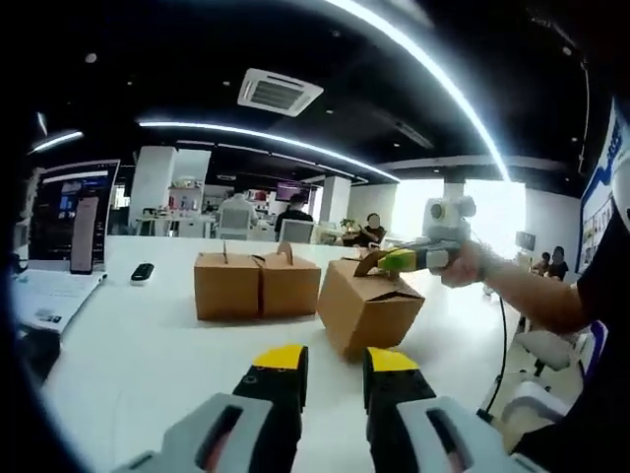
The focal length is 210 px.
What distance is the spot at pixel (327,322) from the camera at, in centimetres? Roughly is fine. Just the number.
26
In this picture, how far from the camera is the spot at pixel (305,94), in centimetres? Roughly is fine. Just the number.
190
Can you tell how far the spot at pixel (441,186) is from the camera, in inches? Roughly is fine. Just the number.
167
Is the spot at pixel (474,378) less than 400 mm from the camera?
Yes
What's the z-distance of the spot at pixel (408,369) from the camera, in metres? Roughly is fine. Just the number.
0.08
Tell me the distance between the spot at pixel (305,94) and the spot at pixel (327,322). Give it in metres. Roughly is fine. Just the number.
2.57
